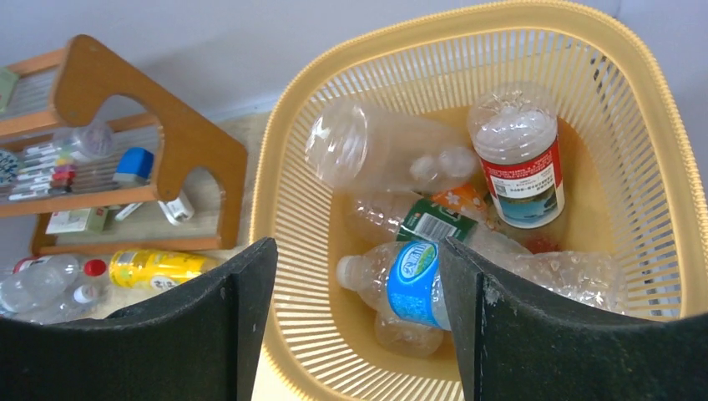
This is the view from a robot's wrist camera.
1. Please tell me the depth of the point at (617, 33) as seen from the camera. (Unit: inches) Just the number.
7.8
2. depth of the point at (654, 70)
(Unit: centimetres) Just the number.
18.5
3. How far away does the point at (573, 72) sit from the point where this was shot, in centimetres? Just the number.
23.7
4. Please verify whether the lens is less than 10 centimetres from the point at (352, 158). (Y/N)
N
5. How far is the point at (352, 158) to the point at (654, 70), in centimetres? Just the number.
19.1
